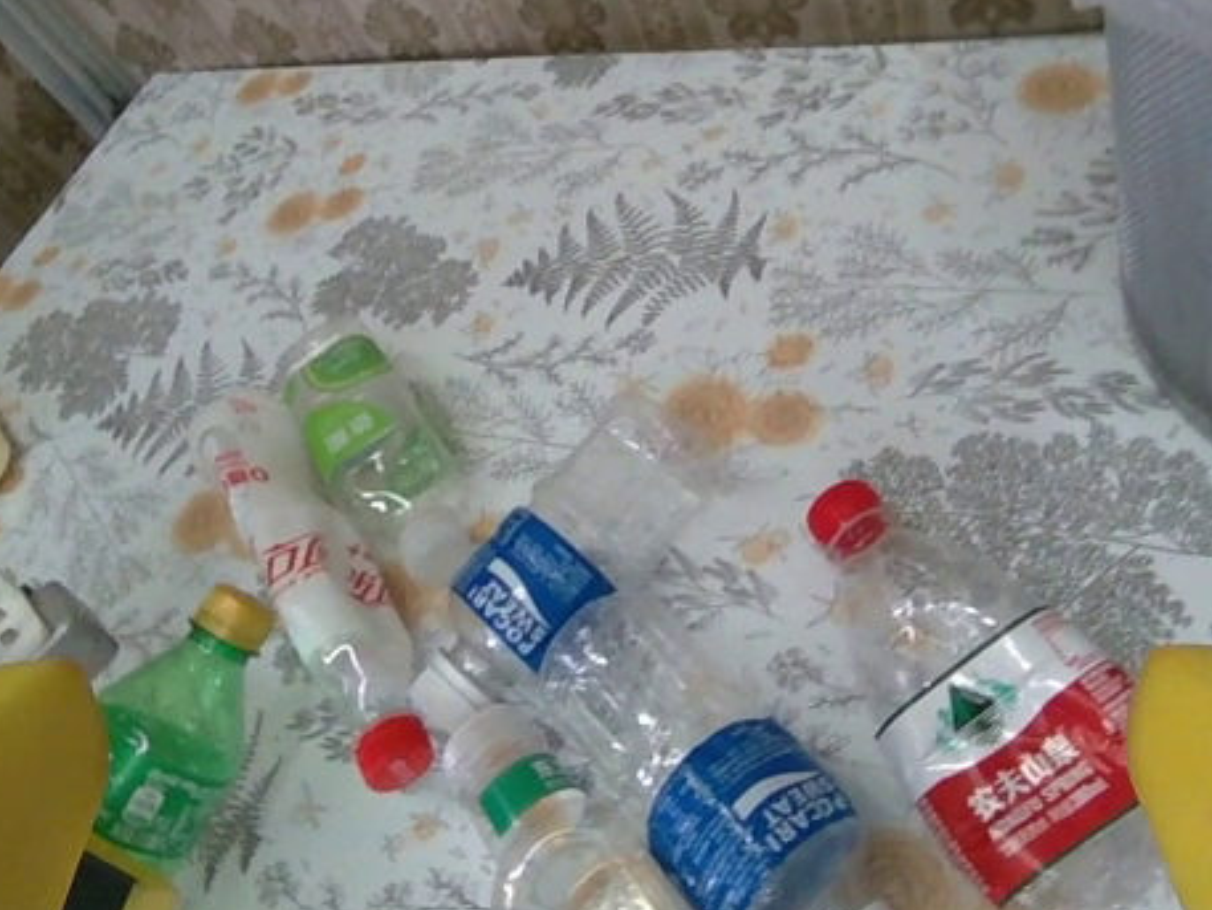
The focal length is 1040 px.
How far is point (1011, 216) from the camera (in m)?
0.520
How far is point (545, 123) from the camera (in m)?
0.697
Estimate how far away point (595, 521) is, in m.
0.461
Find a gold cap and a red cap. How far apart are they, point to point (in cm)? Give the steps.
Gold cap: pixel (229, 614), depth ≈ 41.6 cm
Red cap: pixel (393, 749), depth ≈ 41.0 cm
Gap across the image ≈ 8.5 cm
Depth gap = 41.6 - 41.0 = 0.6 cm
Straight-line distance = √(gap across the image² + depth gap²) = √(8.5² + 0.6²) = 8.5 cm
